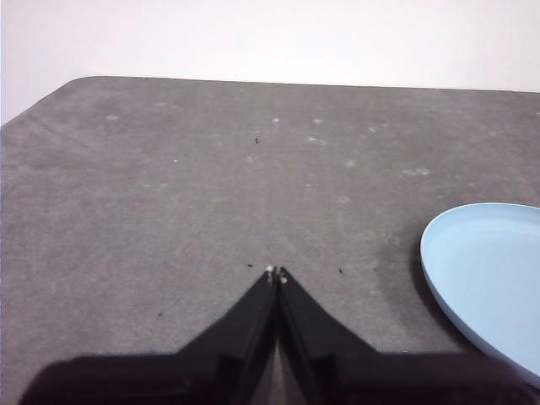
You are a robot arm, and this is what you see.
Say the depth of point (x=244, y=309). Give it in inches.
around 3.9 inches
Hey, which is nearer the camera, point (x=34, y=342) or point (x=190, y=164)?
point (x=34, y=342)
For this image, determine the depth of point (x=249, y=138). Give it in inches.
around 20.4 inches
